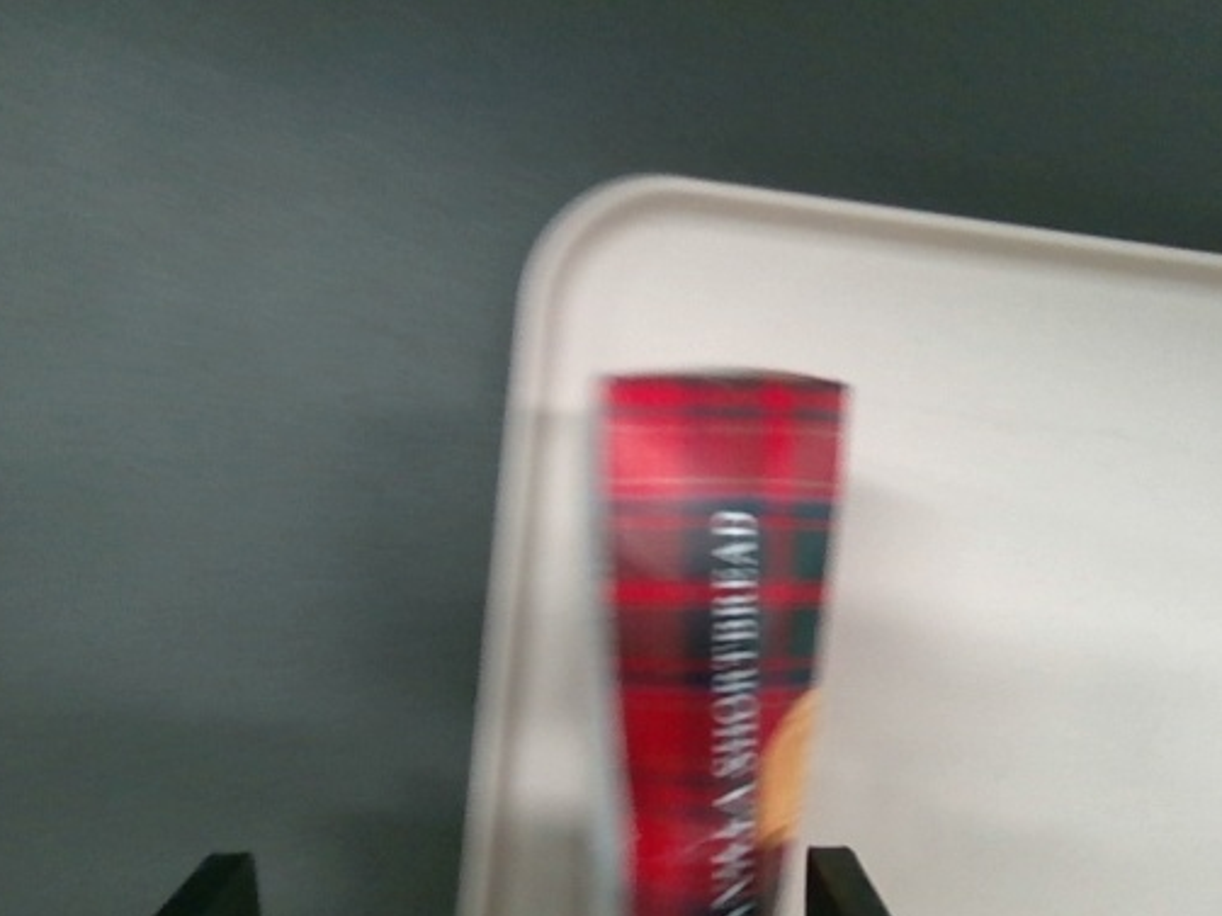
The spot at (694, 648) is 0.11 meters above the table.
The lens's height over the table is 0.25 meters.
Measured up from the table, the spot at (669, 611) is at 0.11 meters.
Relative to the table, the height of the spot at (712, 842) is 0.11 meters.
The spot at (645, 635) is 0.11 meters above the table.
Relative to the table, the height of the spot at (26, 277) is 0.00 meters.
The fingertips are 0.09 meters off the table.
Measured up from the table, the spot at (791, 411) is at 0.11 meters.
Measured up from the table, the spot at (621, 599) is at 0.11 meters.
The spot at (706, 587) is 0.11 meters above the table.
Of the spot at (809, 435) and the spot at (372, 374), the spot at (809, 435) is higher.
